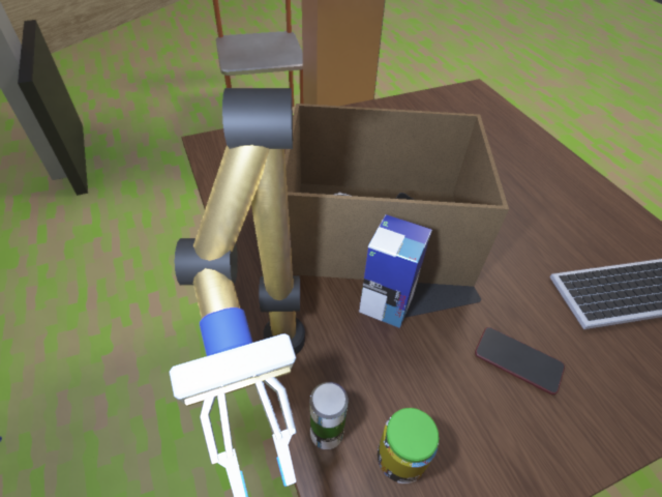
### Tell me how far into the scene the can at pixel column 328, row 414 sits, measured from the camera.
594 millimetres

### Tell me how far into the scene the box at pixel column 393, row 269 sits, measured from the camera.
734 millimetres

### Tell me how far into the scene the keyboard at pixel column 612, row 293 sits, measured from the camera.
894 millimetres

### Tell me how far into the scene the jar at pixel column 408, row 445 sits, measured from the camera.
595 millimetres

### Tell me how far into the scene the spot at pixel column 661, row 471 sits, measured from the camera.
1418 millimetres

